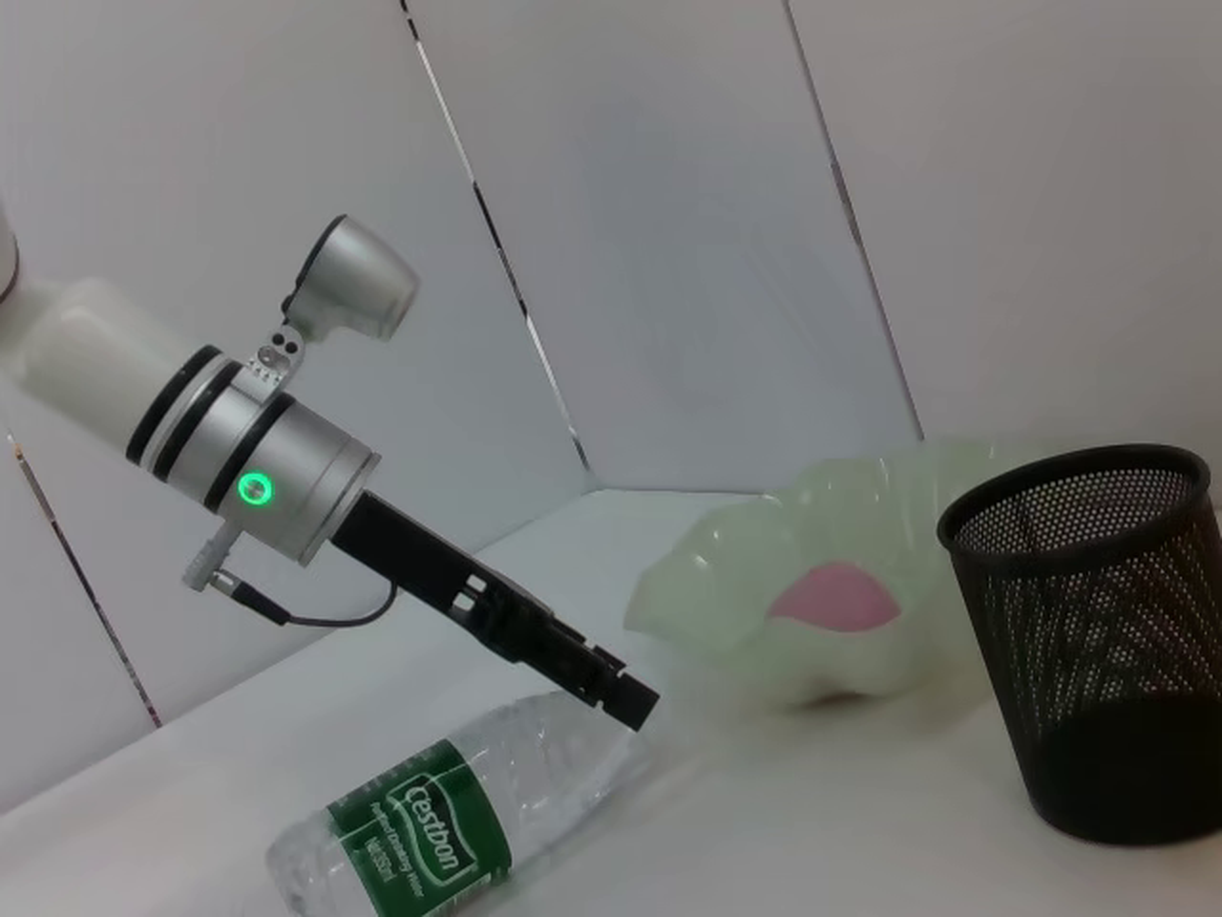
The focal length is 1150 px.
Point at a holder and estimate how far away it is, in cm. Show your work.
Location: (1100, 648)
Endpoints: (1064, 455), (1137, 845)
Size in pixels = √((1137 - 1064)² + (845 - 455)²) = 397 px
Actual size ≈ 12.9 cm
Distance from the camera = focal length · actual size / size in pixels = 1150 · 12.9 / 397 = 37.4 cm
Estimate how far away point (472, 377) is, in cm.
98.0
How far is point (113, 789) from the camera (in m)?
0.756
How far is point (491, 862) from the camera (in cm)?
46.5
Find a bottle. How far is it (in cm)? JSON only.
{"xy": [449, 830], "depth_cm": 45.9}
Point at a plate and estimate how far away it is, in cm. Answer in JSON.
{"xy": [707, 575], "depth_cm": 61.4}
